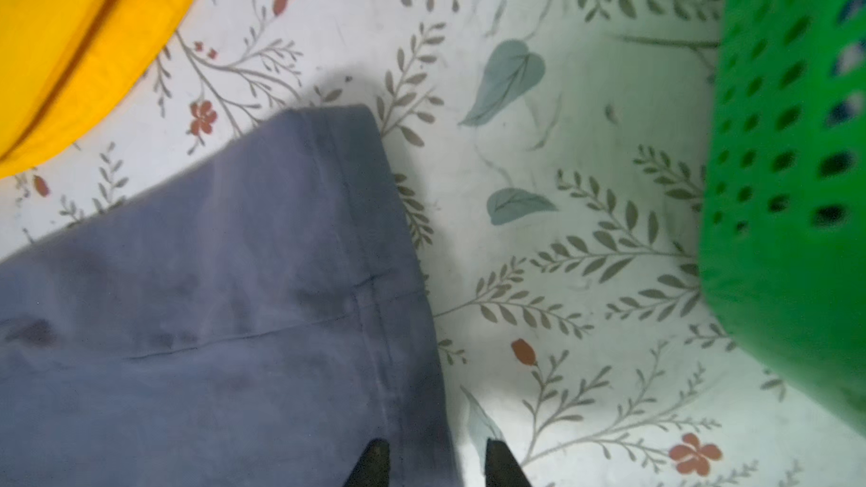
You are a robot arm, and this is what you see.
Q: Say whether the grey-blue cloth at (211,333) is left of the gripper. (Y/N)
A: Y
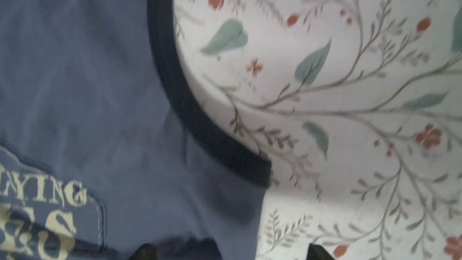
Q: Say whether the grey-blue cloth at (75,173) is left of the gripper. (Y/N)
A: Y
